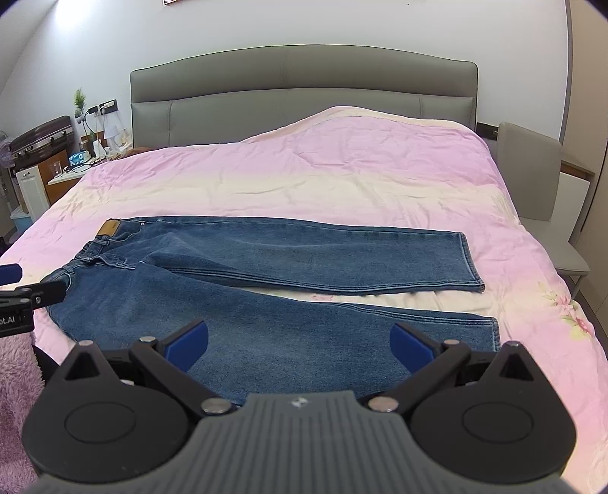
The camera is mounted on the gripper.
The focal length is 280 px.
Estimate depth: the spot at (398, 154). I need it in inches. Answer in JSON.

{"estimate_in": 37.9}

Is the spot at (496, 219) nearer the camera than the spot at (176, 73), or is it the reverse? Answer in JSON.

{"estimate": "spot at (496, 219)"}

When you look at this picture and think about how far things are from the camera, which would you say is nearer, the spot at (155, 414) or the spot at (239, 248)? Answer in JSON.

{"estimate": "spot at (155, 414)"}

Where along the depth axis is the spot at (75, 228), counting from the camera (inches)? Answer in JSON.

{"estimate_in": 27.4}

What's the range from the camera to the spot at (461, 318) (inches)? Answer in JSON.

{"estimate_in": 15.8}

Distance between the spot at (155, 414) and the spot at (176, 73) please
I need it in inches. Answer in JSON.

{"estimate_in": 68.1}

